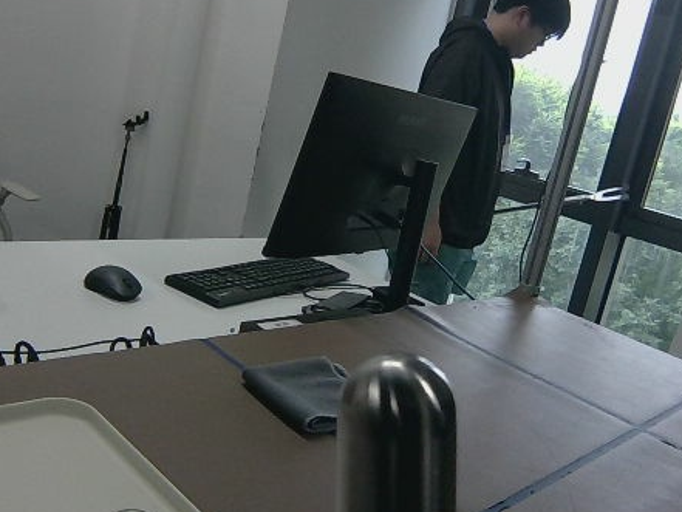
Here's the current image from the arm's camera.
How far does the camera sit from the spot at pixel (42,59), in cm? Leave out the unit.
260.4
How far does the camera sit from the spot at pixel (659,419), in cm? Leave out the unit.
96.4
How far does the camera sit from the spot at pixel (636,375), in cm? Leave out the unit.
113.2
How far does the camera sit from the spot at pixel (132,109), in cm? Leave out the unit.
290.9
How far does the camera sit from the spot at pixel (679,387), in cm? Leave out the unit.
112.2
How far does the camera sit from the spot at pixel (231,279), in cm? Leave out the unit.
142.8
